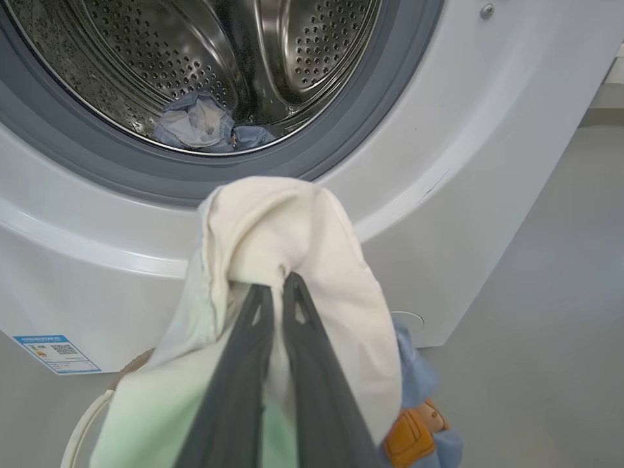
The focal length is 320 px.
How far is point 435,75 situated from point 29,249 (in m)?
0.368

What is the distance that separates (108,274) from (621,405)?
2.204 ft

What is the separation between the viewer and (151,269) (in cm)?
30.8

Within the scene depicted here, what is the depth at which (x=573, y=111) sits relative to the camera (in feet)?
0.814

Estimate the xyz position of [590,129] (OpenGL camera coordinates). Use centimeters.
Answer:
(92.5, 34.9, -106.8)

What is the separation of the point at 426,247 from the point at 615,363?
0.416m

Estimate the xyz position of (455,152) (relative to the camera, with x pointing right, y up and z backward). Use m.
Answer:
(0.118, 0.067, -0.267)

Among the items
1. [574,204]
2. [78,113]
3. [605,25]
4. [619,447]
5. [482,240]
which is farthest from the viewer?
[574,204]

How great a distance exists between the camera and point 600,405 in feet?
1.458

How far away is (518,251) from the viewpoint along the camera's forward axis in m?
0.662

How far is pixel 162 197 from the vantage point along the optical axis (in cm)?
27.3

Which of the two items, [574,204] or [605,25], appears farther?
[574,204]

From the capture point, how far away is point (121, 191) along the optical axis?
10.25 inches

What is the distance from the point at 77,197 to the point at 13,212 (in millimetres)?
57

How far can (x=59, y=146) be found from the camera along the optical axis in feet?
0.734

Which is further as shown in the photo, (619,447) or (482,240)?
(619,447)

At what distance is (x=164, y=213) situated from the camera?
0.930ft

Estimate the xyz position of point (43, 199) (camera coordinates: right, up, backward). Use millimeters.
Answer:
(-229, 30, -250)

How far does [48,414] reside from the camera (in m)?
0.420

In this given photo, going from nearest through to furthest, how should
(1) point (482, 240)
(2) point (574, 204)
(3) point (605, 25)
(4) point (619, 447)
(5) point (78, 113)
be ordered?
(3) point (605, 25)
(5) point (78, 113)
(1) point (482, 240)
(4) point (619, 447)
(2) point (574, 204)

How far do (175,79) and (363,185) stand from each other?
44.5cm

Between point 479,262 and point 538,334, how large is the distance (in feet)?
0.885

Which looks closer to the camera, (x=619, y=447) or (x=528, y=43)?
(x=528, y=43)
